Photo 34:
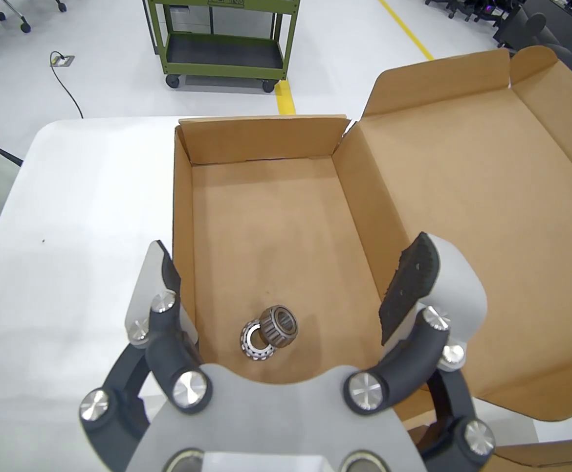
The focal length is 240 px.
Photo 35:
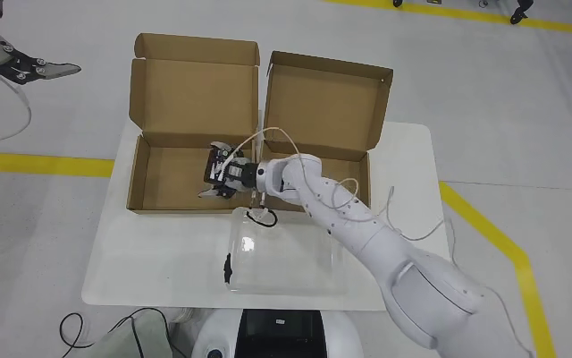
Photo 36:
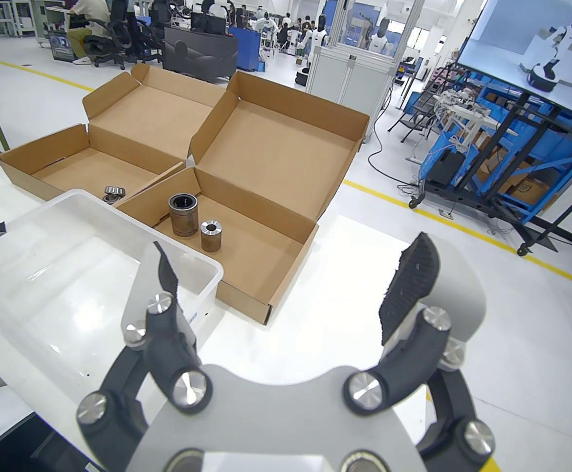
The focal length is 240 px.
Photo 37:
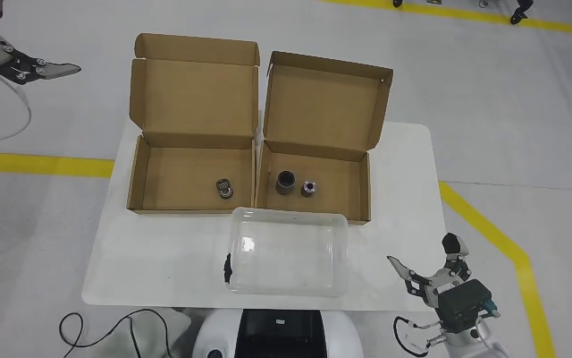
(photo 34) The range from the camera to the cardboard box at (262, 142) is 29.8 cm.
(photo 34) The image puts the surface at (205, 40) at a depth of 123.3 cm.
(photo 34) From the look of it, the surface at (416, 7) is 226.6 cm from the camera.
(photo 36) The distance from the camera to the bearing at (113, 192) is 47.4 cm.
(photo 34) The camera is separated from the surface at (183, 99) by 121.5 cm.
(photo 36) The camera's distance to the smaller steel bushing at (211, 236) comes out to 41.9 cm.
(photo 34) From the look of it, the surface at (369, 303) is 25.4 cm from the camera.
